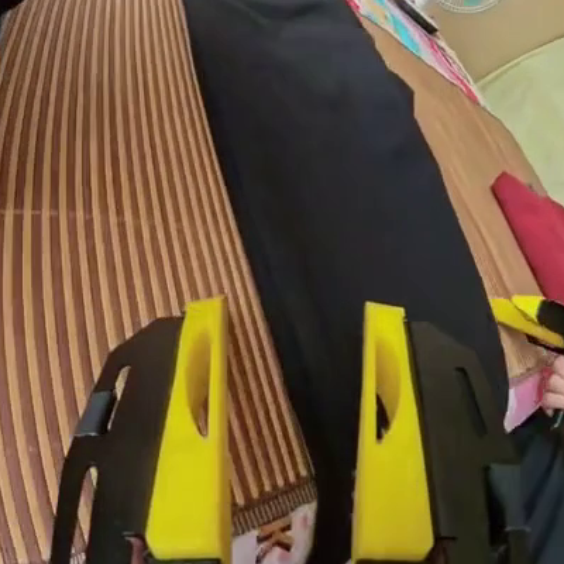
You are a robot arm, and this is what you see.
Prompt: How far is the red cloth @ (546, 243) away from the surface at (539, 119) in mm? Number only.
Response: 1745

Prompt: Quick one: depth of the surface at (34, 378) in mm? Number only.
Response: 138

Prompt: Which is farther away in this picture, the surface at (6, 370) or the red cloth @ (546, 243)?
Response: red cloth @ (546, 243)

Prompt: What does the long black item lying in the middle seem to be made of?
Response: Fabric

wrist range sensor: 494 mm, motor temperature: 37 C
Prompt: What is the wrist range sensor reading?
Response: 494 mm

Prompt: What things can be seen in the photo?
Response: A striped brown mat, a long piece of black cloth, a red cloth, part of a person's hand, and yellow and black grippers.

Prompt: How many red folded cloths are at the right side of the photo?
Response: One

